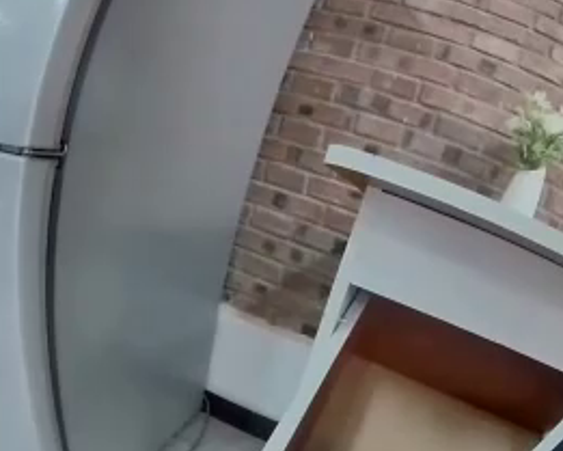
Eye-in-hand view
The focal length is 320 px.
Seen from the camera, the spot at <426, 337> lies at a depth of 309 mm.
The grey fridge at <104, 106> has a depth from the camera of 409 mm.
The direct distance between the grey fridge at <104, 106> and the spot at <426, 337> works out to 467 mm.
